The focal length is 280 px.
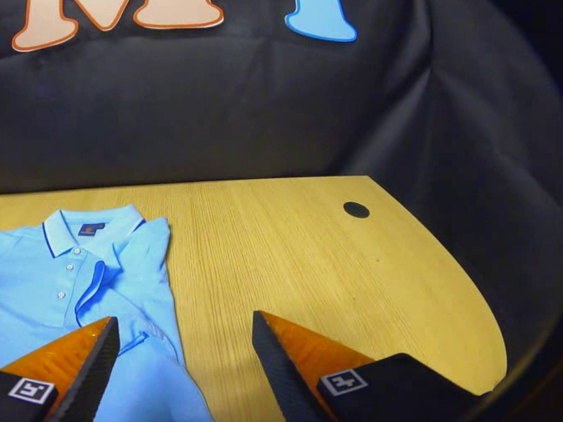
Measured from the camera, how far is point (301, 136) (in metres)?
0.55

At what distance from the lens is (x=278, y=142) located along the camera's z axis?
0.54 metres

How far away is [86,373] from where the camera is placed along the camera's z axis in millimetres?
63

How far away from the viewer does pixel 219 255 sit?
362 mm

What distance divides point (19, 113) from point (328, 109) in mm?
609

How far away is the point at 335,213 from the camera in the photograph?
1.643 ft

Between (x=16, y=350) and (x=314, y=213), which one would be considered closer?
(x=16, y=350)

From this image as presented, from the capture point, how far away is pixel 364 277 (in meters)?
0.37

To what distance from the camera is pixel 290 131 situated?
0.53 meters

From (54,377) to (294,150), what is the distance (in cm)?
57.2

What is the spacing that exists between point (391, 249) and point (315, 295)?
0.612ft

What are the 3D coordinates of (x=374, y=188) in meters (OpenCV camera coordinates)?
(0.228, -0.057, 0.618)

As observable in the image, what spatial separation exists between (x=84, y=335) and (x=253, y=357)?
195 millimetres

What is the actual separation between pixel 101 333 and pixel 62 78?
44.6cm

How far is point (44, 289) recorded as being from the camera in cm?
22.7

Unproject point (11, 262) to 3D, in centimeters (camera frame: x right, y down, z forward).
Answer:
(-38.1, 9.5, 23.4)

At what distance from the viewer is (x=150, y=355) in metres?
0.21

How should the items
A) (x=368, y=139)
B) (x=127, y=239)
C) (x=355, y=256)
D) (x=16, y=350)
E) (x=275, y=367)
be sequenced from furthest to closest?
(x=368, y=139)
(x=355, y=256)
(x=127, y=239)
(x=16, y=350)
(x=275, y=367)

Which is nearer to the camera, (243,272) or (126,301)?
(126,301)

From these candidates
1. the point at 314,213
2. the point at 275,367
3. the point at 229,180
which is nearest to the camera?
the point at 275,367

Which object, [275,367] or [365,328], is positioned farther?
[365,328]

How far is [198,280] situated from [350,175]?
0.52 meters

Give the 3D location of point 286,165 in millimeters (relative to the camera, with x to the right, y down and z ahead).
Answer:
(14, -112, 591)
